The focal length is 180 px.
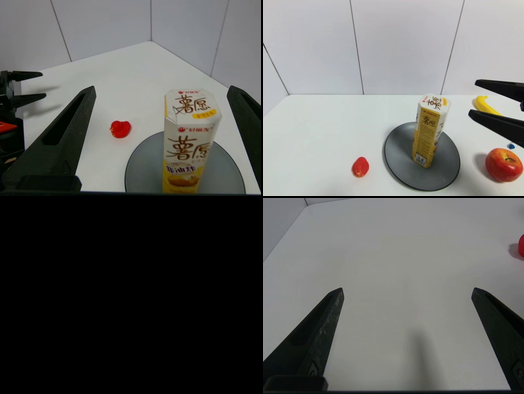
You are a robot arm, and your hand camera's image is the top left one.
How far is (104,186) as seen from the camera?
33.4cm

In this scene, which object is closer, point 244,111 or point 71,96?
point 244,111

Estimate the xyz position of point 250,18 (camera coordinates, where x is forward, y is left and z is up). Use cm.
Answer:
(40.0, -28.8, 19.2)

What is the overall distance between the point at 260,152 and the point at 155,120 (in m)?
0.39

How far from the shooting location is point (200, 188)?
32.5 centimetres

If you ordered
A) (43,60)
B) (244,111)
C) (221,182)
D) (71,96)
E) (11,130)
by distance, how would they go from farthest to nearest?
(43,60)
(71,96)
(11,130)
(221,182)
(244,111)

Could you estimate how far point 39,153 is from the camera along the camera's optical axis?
0.252 ft

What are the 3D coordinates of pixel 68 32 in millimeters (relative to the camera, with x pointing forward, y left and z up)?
(671, 226, 240)

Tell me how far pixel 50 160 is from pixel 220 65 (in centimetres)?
57.4

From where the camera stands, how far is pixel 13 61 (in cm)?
63.8

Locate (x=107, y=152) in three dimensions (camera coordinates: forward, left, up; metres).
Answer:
(0.392, 0.049, -0.121)

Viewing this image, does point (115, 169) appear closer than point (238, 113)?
No

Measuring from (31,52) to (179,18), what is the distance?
1.766ft

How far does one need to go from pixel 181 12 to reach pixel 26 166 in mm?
659

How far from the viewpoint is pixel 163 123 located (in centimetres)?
46.4

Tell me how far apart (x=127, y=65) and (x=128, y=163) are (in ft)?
1.46

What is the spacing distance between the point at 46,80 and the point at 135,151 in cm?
42.3

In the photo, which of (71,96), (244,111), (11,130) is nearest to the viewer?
(244,111)

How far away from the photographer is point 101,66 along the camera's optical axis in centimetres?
71.4

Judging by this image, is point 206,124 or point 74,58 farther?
point 74,58

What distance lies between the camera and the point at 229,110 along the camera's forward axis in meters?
0.50

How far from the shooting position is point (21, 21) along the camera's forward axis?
23.06 inches
